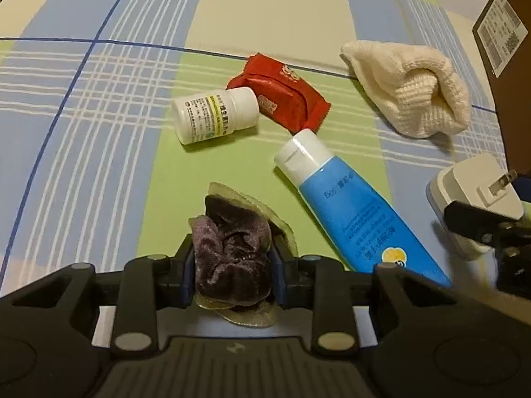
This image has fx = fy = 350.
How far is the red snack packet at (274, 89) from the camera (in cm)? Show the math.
Real size ≈ 6.3 cm
Edge pixels: (244, 68), (321, 122)
Size in pixels = √((321 - 244)² + (122 - 68)²) = 94 px
Distance from the camera = focal length · real size / size in pixels = 350 · 6.3 / 94 = 23.5 cm
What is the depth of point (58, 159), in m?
0.19
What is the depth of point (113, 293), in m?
0.09
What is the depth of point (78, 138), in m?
0.20
